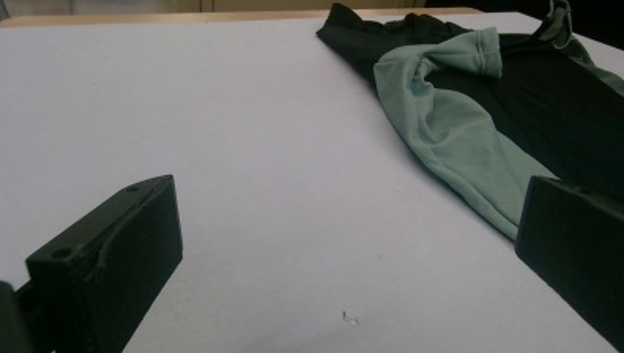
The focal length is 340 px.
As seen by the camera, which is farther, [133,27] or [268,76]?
[133,27]

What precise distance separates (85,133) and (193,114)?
66 millimetres

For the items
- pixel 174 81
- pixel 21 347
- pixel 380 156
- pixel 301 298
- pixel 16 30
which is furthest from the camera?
pixel 16 30

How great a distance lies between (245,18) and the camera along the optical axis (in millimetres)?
476

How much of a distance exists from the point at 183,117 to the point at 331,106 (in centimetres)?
11.2

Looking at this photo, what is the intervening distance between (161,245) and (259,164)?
5.04 inches

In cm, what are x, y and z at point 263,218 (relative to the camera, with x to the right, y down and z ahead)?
(-2.5, 2.1, 17.6)

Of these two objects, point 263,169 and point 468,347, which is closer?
point 468,347

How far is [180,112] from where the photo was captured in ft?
0.787

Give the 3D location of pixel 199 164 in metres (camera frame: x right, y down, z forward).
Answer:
(-0.066, -0.007, 0.200)

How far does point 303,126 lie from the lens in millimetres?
246

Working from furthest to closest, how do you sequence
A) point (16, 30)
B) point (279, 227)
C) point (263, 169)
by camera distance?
point (16, 30) > point (263, 169) > point (279, 227)

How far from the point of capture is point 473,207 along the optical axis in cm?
19.8

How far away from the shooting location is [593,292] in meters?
0.072

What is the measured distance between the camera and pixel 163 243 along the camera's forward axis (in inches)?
3.26

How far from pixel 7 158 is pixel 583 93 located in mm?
446

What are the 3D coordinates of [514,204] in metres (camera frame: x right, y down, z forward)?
(0.115, 0.016, 0.192)

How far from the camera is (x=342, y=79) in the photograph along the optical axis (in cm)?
31.6

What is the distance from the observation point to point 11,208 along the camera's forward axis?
16.0 cm

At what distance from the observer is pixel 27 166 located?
0.182 metres

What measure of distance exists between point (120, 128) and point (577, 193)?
0.233 metres

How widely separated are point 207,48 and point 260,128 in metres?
0.147
